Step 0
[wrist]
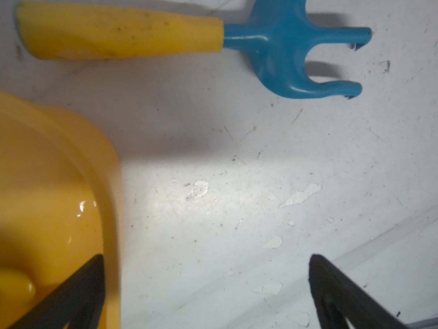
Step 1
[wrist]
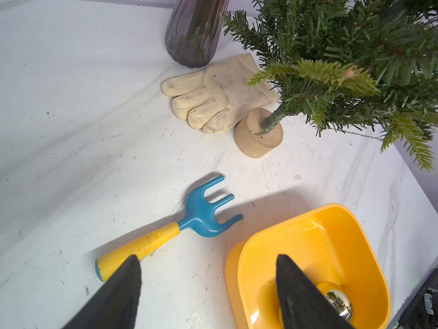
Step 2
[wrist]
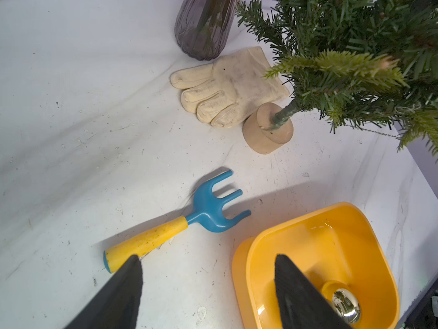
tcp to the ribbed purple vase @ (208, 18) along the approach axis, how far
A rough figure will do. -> Along where the gripper points, the separation between its tips and the ribbed purple vase @ (208, 18) is 13 inches.
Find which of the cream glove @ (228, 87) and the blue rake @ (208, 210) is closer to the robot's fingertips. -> Considering the cream glove @ (228, 87) and the blue rake @ (208, 210), the one nearest the gripper tips turns out to be the blue rake.
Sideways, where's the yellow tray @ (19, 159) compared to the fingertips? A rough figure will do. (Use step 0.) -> The arm's lateral step to align the jaws with the yellow tray @ (19, 159) is 5 inches to the left.
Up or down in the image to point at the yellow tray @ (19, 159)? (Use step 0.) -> As shown by the wrist cam, the gripper reaches the yellow tray @ (19, 159) in aim by moving up.
